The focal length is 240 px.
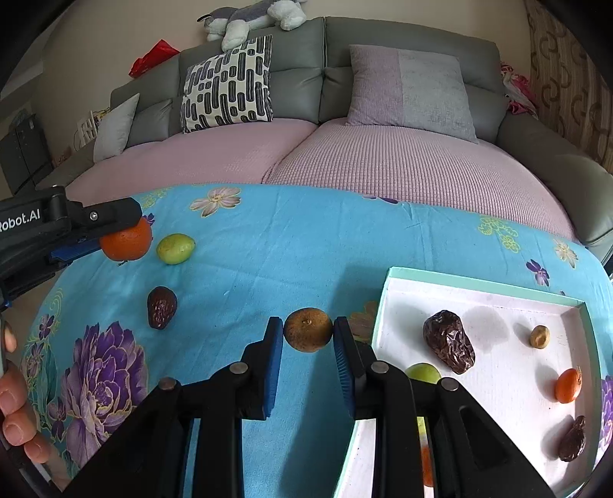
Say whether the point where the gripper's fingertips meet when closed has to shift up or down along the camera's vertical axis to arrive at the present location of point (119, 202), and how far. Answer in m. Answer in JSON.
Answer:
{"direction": "up", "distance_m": 0.073}

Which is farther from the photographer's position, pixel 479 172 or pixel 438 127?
pixel 438 127

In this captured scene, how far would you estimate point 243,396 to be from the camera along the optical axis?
0.233 feet

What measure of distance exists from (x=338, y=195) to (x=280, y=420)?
11.37 inches

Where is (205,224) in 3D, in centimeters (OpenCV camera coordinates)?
(-14.2, -5.6, 31.0)

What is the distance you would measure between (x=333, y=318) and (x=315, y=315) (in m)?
0.09

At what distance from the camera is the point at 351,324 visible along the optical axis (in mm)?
199

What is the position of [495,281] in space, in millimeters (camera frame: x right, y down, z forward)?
(218, 21, 204)

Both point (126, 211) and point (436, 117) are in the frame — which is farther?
point (436, 117)

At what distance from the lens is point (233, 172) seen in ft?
1.51

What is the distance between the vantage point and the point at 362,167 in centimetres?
39.7

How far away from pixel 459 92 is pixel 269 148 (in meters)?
0.62

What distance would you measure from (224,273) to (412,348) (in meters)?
0.20

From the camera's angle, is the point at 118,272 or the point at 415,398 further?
the point at 118,272

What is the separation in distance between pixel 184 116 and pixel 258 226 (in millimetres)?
774

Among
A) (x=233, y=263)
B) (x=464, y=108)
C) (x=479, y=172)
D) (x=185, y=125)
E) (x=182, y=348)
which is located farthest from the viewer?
(x=185, y=125)

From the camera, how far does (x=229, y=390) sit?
67 millimetres

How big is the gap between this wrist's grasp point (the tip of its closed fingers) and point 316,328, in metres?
0.01

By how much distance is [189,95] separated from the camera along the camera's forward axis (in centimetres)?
65.4

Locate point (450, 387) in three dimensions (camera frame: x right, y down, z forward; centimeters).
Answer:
(5.1, 4.4, 6.3)

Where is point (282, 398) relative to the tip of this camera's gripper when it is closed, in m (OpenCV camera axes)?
(-0.018, 0.067, 0.028)

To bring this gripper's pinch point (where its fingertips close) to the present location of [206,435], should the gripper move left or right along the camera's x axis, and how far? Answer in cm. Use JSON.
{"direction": "left", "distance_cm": 2.8}

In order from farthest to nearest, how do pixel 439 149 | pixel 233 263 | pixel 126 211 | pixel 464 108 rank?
pixel 464 108 > pixel 439 149 > pixel 233 263 > pixel 126 211

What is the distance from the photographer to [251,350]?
0.09m

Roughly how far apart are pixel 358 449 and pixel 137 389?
0.20m

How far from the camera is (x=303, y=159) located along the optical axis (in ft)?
1.46

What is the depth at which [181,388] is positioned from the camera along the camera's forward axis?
0.07m
